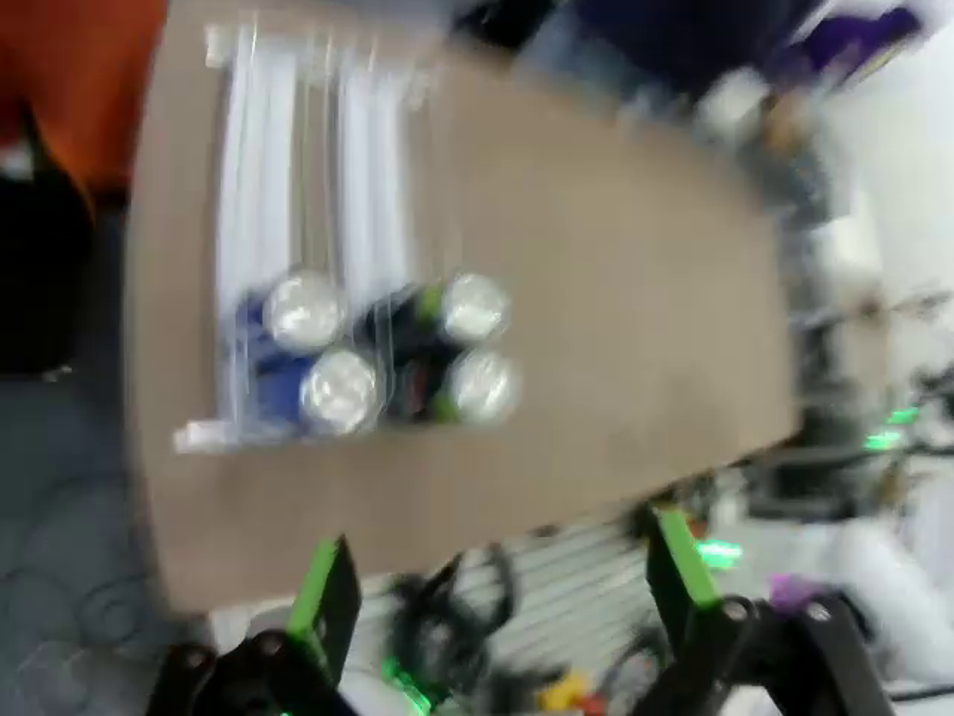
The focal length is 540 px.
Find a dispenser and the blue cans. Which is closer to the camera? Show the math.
Dispenser: at (285, 148), depth ≈ 43.6 cm
Blue cans: at (322, 358), depth ≈ 30.5 cm
Comparison: 30.5 < 43.6
Answer: blue cans
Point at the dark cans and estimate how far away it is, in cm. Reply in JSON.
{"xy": [476, 308], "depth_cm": 37.2}
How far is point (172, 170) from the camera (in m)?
0.372
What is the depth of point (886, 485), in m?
2.248
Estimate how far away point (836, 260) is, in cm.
225.0
